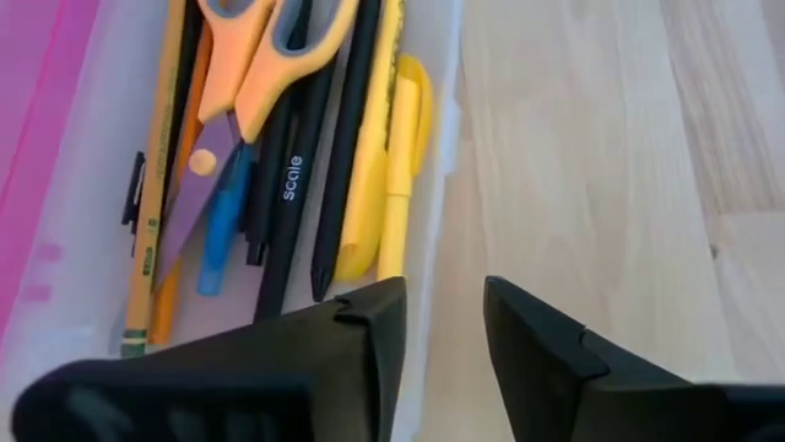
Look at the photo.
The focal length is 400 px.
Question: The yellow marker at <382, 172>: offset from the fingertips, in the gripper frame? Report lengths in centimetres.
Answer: Move 1.6 cm left, 2.1 cm up and 5.7 cm forward.

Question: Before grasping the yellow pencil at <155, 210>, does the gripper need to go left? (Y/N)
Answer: Y

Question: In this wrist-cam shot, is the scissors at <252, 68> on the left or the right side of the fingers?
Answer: The answer is left.

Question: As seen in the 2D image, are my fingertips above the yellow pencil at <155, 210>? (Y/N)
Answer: N.

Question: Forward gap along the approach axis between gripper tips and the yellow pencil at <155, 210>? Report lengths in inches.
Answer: About 1.7 in, forward only.

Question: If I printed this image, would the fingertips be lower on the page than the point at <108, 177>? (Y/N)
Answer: Y.

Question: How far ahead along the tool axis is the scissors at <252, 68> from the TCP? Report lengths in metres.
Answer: 0.065 m forward.

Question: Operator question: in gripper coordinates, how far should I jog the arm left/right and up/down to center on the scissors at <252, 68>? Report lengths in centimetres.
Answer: To line the gripper up with the scissors at <252, 68> in its own frame, it should move 6.5 cm left and 6.0 cm up.

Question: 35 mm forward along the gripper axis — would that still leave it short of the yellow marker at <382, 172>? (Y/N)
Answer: Y

